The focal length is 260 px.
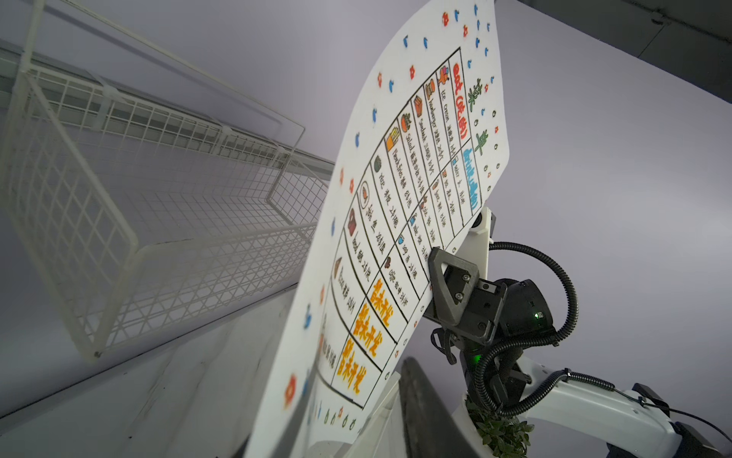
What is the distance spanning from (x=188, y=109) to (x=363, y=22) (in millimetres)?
271

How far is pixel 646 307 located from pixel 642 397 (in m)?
0.401

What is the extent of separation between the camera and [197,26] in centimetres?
22.3

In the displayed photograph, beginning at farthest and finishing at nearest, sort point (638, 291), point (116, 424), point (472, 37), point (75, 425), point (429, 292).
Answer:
1. point (638, 291)
2. point (116, 424)
3. point (75, 425)
4. point (429, 292)
5. point (472, 37)

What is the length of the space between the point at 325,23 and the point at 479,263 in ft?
1.105

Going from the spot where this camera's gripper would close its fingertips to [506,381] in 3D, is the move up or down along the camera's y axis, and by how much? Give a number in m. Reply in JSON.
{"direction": "down", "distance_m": 0.136}

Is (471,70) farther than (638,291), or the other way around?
(638,291)

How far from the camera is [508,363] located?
326 millimetres

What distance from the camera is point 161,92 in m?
0.232

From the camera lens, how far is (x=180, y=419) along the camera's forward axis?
393mm

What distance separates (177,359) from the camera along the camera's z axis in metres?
0.455

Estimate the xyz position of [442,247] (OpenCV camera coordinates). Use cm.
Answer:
(8.0, 2.0, 25.0)

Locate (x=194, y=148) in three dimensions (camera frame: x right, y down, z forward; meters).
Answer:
(-0.173, -0.075, 0.268)

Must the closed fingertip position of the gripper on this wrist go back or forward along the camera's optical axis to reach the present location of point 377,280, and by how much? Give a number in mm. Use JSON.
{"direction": "forward", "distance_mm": 84}

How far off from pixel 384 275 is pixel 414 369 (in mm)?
101

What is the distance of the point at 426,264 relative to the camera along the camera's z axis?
0.237 metres

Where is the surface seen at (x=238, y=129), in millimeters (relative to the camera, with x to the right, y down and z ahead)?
(-150, -110, 316)

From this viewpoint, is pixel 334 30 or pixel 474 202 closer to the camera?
pixel 474 202

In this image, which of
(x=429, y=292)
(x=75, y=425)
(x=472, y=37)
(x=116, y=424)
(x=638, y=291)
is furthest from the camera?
(x=638, y=291)

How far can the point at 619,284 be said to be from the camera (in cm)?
61.5

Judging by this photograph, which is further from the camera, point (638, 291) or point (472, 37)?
point (638, 291)

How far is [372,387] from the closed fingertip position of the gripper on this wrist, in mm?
144

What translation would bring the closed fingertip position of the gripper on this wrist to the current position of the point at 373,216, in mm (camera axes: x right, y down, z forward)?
(8, -55, 60)

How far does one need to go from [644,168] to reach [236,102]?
84.3 cm

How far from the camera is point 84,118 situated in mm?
184

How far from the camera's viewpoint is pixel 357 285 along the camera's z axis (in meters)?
0.161

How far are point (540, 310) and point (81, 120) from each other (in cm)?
46.9
